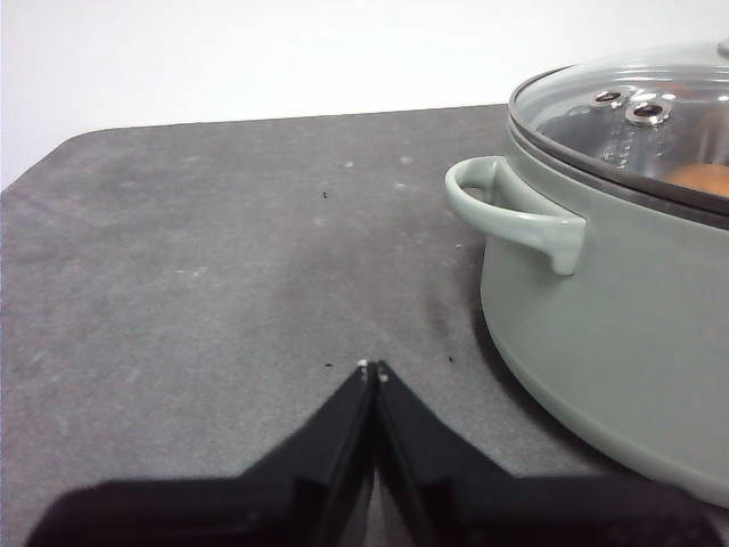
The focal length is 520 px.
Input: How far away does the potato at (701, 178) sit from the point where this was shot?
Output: About 27.2 centimetres from the camera.
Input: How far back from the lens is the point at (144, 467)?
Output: The depth is 25.2 centimetres.
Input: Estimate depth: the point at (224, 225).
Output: Estimated at 46.6 centimetres.
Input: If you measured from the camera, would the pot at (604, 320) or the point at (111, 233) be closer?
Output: The pot at (604, 320) is in front.
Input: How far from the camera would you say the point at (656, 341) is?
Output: Somewhere near 18.6 centimetres.
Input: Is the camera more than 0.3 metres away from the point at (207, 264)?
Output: yes
